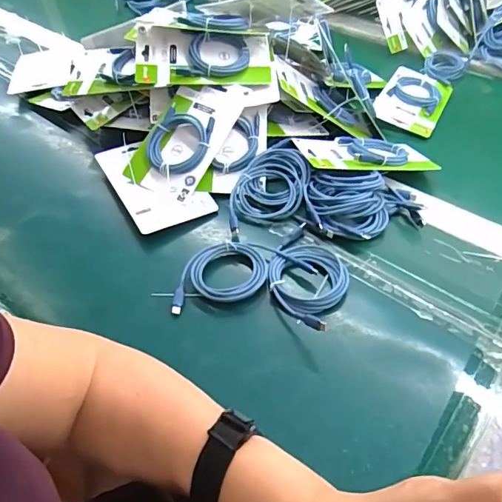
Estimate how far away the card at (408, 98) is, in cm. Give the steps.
Edge pixels: (382, 89), (441, 115)
Actual span ≈ 10.5 cm
Span in pixels = √((441 − 382)² + (115 − 89)²) = 64 px
Focal length ≈ 460 px
Depth = focal length × actual span ÷ span in pixels = 460 × 10.5 ÷ 64 = 75.5 cm
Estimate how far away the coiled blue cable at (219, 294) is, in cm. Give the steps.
Edge pixels: (173, 294), (267, 274)
Actual span ≈ 10.4 cm
Span in pixels = √((267 − 173)² + (294 − 274)²) = 96 px
Depth = focal length × actual span ÷ span in pixels = 460 × 10.4 ÷ 96 = 49.8 cm
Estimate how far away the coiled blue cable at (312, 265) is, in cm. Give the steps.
Edge pixels: (275, 250), (336, 309)
Actual span ≈ 8.9 cm
Span in pixels = √((336 − 275)² + (309 − 250)²) = 85 px
Depth = focal length × actual span ÷ span in pixels = 460 × 8.9 ÷ 85 = 48.2 cm
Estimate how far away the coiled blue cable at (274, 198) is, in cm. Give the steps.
Edge pixels: (291, 146), (233, 240)
Actual span ≈ 13.6 cm
Span in pixels = √((291 − 233)² + (240 − 146)²) = 110 px
Depth = focal length × actual span ÷ span in pixels = 460 × 13.6 ÷ 110 = 56.9 cm
